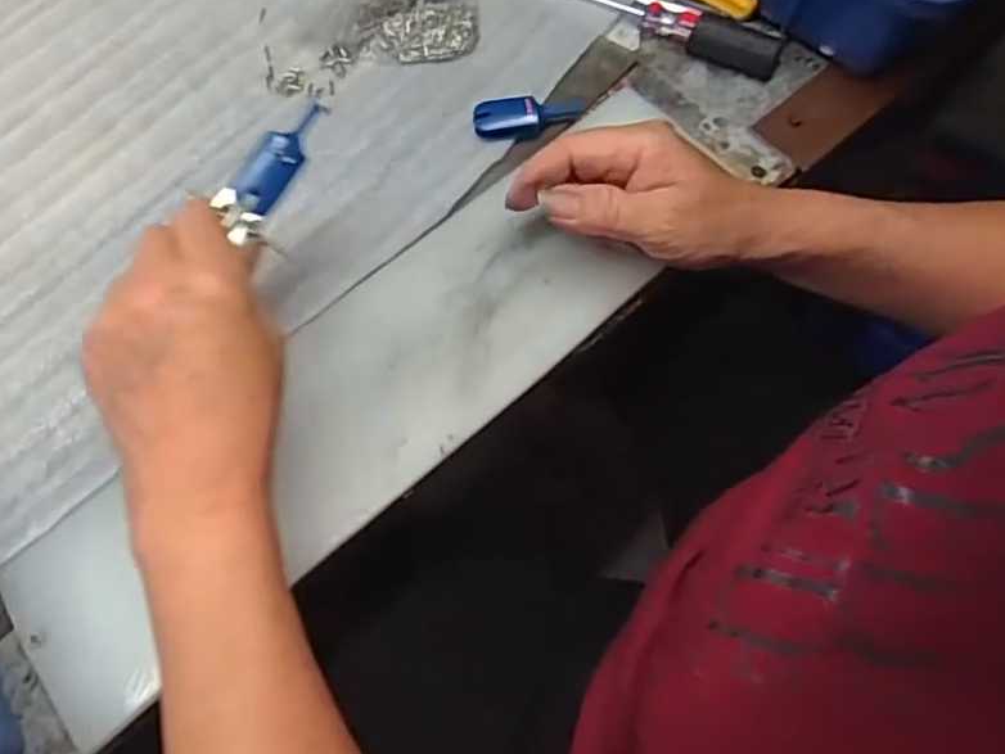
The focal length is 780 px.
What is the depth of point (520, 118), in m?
0.430
